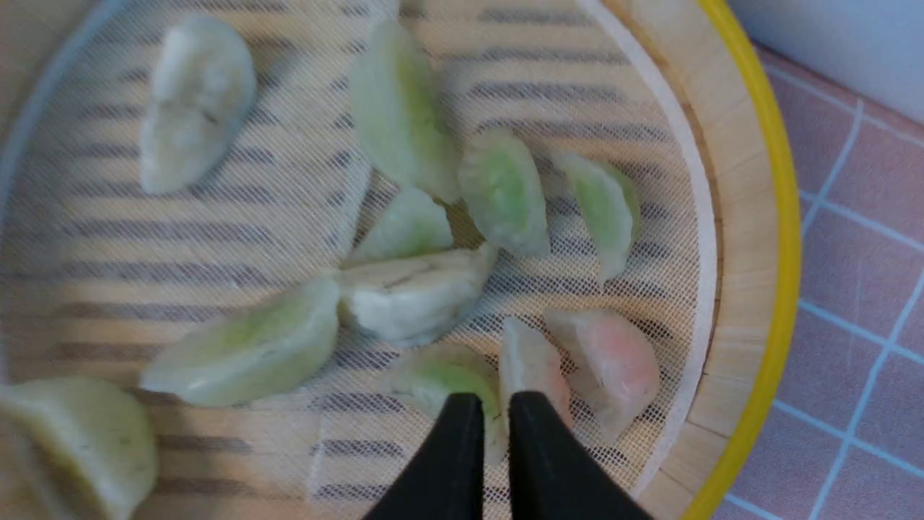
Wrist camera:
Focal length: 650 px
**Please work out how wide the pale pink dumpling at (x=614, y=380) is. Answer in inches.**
1.2 in

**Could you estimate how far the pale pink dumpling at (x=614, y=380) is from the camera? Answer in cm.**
22.2 cm

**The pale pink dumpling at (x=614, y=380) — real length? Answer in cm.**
4.2 cm

